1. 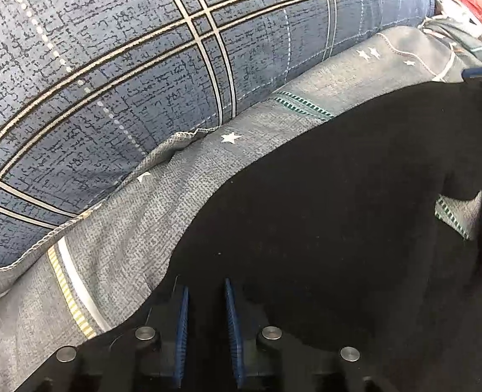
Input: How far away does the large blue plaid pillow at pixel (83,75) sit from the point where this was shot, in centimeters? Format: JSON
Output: {"result_cm": 9.1}
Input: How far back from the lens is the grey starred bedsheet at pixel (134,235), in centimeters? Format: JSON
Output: {"result_cm": 13.2}
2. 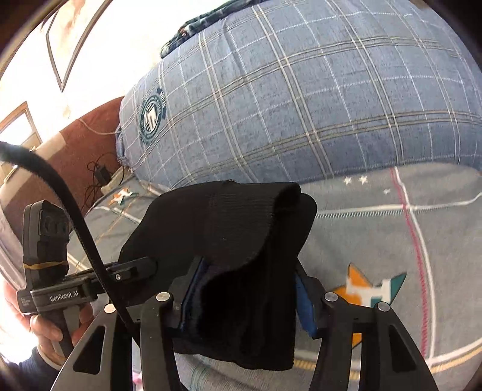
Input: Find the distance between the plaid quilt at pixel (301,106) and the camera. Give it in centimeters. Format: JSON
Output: {"result_cm": 28.1}
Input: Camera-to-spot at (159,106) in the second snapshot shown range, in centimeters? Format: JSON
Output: {"result_cm": 41.4}
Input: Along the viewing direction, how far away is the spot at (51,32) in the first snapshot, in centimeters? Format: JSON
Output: {"result_cm": 7.0}
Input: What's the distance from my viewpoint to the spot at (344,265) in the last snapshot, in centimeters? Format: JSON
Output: {"result_cm": 18.6}
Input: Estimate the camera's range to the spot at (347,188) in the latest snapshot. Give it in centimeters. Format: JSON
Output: {"result_cm": 28.3}
